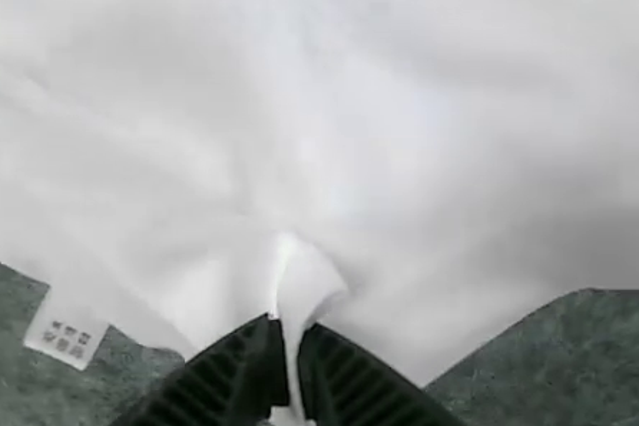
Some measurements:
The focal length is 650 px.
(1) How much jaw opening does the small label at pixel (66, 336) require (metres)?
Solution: 0.02 m
